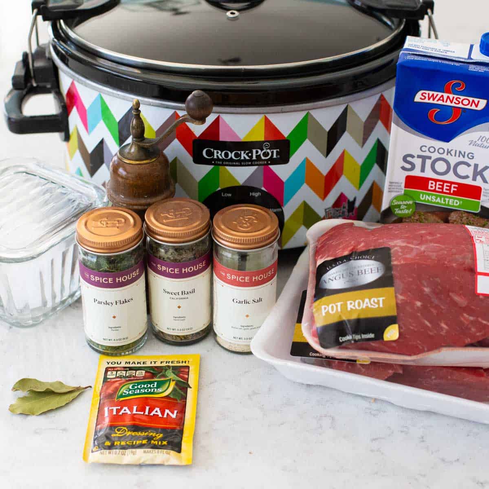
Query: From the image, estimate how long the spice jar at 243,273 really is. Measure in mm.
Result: 109 millimeters.
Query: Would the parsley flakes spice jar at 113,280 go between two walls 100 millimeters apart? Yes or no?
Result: Yes.
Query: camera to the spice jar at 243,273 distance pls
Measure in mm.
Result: 745 millimeters.
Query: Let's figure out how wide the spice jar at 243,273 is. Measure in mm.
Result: 46 millimeters.
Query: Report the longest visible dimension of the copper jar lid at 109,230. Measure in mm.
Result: 48 millimeters.
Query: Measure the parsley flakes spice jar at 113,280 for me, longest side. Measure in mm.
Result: 107 millimeters.
